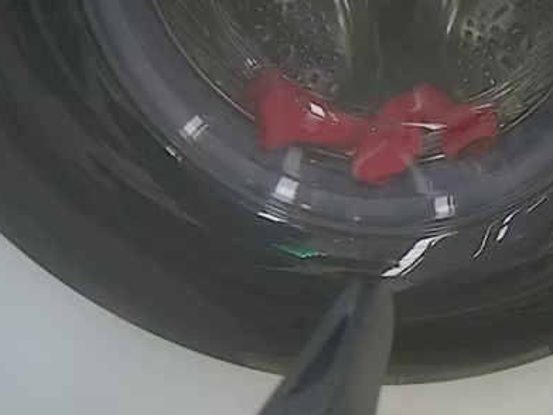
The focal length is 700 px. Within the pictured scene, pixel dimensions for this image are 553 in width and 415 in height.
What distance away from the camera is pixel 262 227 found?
17.70 inches

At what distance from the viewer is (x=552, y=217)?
1.285ft

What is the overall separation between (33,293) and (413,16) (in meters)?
0.294

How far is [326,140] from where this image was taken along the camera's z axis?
1.577ft

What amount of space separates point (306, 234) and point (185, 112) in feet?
0.329

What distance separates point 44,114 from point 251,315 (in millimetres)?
156

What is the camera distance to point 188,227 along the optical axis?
441 millimetres

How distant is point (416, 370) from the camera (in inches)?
17.18

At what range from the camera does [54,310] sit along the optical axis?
0.508 meters

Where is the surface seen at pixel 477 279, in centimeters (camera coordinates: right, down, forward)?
(11.8, 4.6, 41.1)

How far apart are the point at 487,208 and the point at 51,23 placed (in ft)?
0.851

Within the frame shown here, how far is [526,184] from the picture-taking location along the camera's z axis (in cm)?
41.5

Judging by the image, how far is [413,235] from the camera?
446 mm

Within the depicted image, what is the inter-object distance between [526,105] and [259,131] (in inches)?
6.93

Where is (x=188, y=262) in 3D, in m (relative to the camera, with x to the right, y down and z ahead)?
(-0.047, 0.032, 0.444)

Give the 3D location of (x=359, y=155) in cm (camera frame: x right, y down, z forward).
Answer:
(5.5, -3.4, 47.6)

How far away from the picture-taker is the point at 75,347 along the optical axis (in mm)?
524
